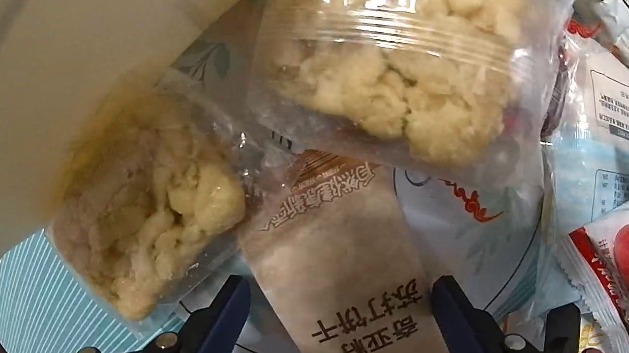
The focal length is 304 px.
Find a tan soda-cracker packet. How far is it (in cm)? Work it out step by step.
Position in the image: (340, 262)
Edge pixels: (274, 311), (416, 247)
Span in pixels = √((416 - 274)² + (311 - 247)²) = 156 px
Physical span ≈ 4.9 cm
Depth = focal length × physical span / span in pixels = 304 × 4.9 / 156 = 9.5 cm
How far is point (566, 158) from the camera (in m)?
0.089
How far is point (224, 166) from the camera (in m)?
0.081
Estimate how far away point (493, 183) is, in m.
0.088
